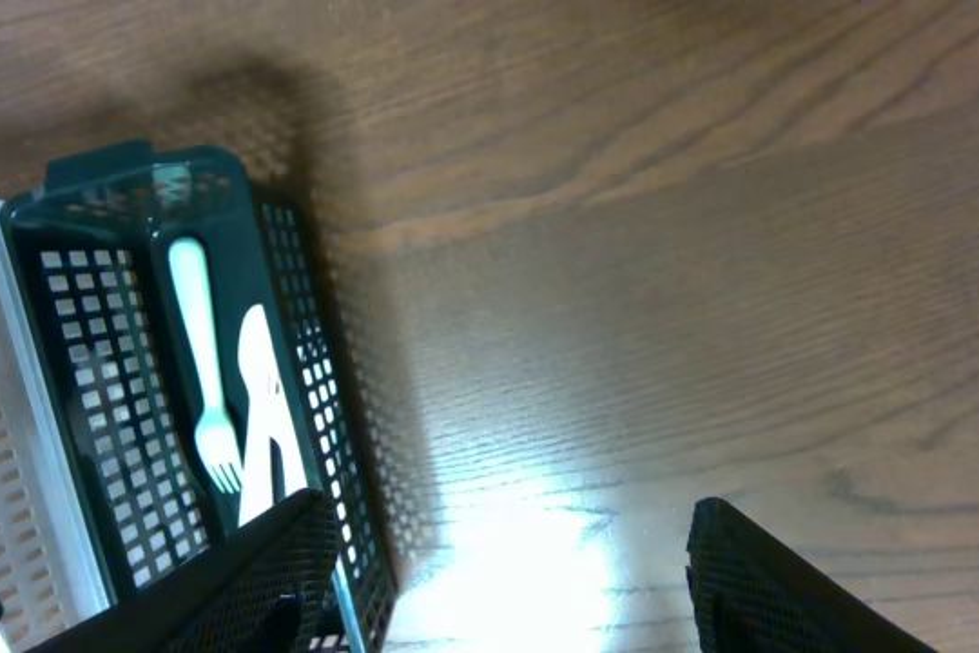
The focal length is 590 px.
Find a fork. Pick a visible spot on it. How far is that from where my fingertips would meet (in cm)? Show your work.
Where the fingertips would meet: at (506, 540), depth: about 9.5 cm
Fork: at (216, 447), depth: about 35.3 cm
Ahead = object depth - fingertip depth = 35.3 - 9.5 = 25.8 cm
Right of the fingertips: about -17.5 cm
Down from the fingertips: about 3.9 cm
Straight-line distance = sqrt(ahead^2 + right^2 + down^2) = sqrt(25.8^2 + (-17.5)^2 + 3.9^2) = 31.4 cm
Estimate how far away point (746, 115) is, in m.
0.314
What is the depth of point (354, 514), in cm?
32.7
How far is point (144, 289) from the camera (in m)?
0.347
